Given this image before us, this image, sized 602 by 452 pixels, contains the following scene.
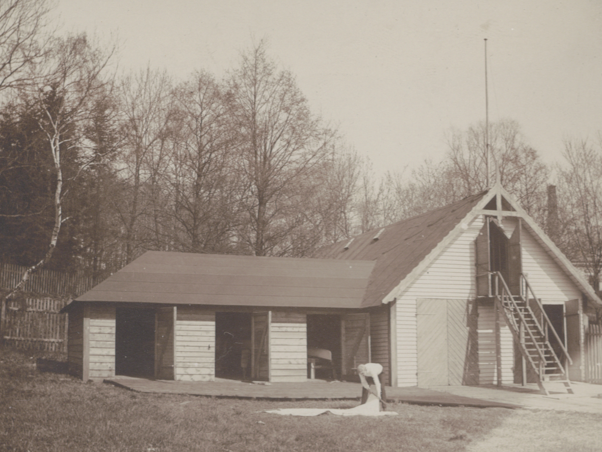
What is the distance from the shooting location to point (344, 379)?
75.4ft

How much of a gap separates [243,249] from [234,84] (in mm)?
7908

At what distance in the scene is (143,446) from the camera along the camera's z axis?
37.2 ft

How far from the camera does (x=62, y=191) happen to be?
97.9ft

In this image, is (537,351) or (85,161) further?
(85,161)

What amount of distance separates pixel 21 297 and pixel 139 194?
40.3 ft

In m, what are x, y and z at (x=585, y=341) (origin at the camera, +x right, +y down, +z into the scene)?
(8.89, 3.59, 22.90)

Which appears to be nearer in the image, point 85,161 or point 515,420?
point 515,420

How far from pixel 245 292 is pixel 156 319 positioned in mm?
2779

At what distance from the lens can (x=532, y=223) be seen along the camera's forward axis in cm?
2272

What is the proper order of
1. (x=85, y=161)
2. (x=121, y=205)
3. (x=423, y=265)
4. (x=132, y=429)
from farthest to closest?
(x=121, y=205) > (x=85, y=161) > (x=423, y=265) > (x=132, y=429)

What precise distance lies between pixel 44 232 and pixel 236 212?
9.61m

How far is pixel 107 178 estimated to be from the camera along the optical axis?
33334 millimetres

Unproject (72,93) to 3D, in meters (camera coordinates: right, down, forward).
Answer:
(-9.09, -5.26, 29.21)

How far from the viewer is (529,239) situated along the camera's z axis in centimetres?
2312

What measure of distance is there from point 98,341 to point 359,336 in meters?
7.77

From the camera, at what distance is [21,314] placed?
24.8m

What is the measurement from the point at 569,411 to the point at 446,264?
7.46 metres

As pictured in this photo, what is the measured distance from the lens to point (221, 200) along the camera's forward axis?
113 feet

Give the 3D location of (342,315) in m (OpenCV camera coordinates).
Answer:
(1.35, 2.88, 23.62)

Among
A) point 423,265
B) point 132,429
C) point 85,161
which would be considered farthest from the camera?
point 85,161

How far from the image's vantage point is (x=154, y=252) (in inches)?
921

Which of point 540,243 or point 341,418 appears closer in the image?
point 341,418
